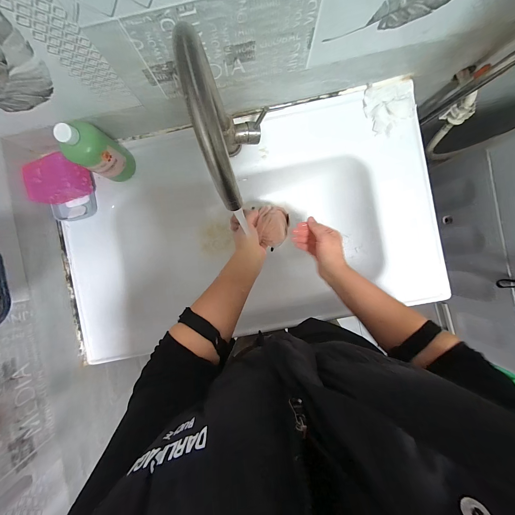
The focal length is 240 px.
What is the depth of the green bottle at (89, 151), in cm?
45.6
